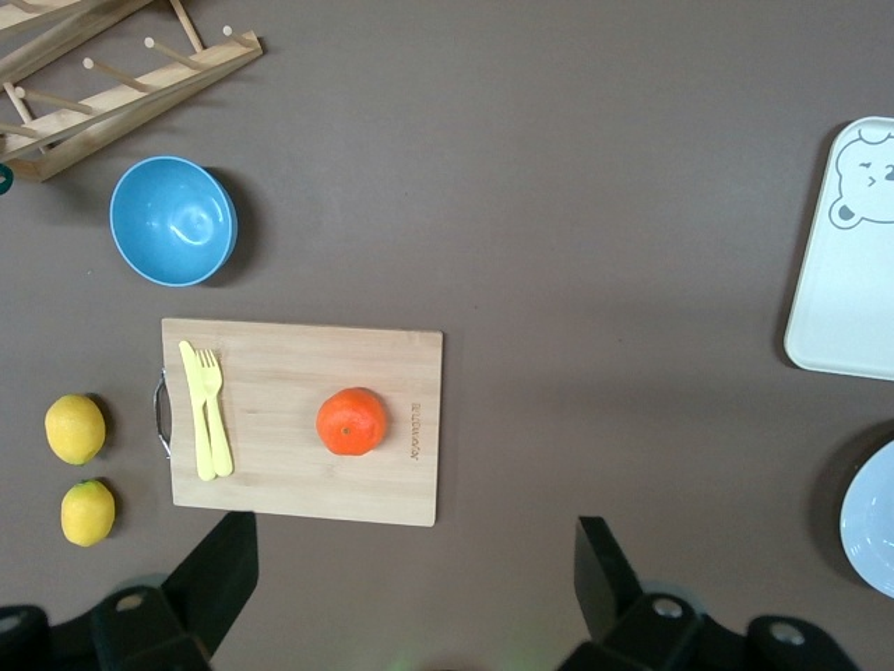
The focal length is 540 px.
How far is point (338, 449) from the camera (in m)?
0.581
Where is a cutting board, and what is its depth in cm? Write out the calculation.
Pixel: (284, 369)
Opposite edges: (170, 415), (438, 429)
Size in the image = sqrt((438 - 170)**2 + (429 - 415)**2) = 268 px
True size ~ 32.4 cm
Distance from the camera = focal length * true size / size in the image = 540 * 32.4 / 268 = 65.3 cm
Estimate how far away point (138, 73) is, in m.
0.589
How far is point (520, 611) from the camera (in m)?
0.679
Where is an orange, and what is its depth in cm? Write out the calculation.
Pixel: (352, 420)
Opposite edges: (323, 442), (381, 403)
Size in the image = sqrt((381 - 323)**2 + (442 - 403)**2) = 70 px
True size ~ 7.4 cm
Distance from the camera = focal length * true size / size in the image = 540 * 7.4 / 70 = 57.1 cm
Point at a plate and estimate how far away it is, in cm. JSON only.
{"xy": [868, 510], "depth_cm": 61.6}
